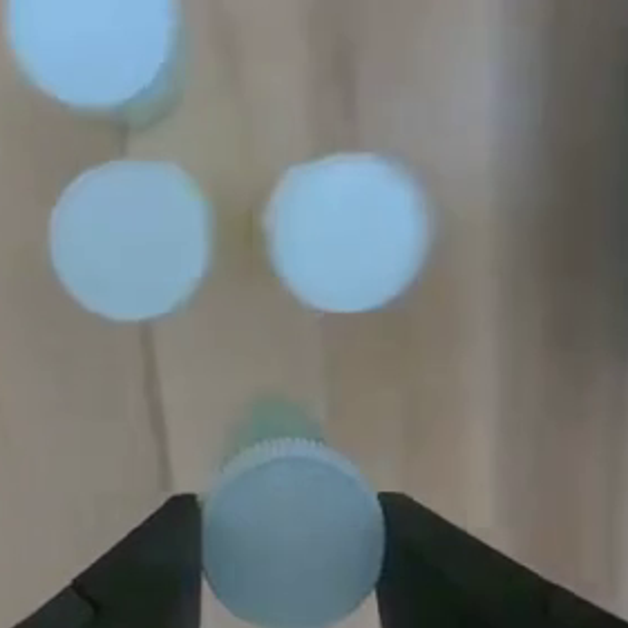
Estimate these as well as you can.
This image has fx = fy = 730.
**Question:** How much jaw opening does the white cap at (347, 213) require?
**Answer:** 27 mm.

